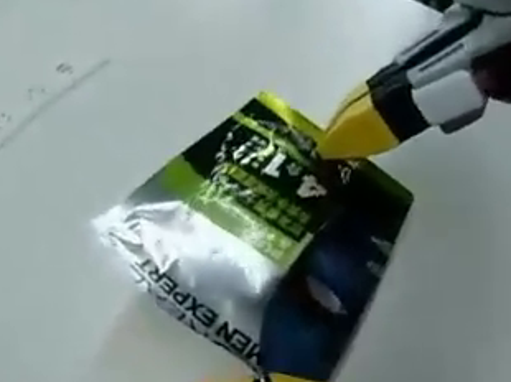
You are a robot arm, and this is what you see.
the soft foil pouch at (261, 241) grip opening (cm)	11.7
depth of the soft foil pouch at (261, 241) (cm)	15.6
